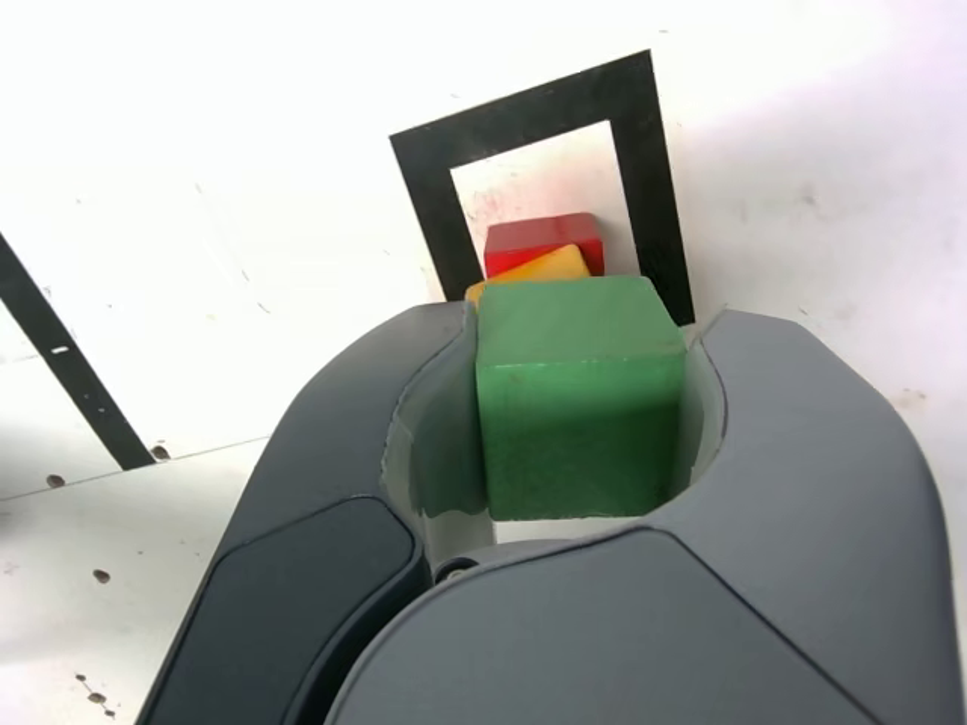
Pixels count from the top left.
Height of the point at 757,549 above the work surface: 18.7 cm
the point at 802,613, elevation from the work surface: 19.4 cm
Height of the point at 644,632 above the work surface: 19.6 cm
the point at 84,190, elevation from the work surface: 0.0 cm
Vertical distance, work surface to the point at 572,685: 20.0 cm
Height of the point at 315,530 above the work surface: 17.9 cm
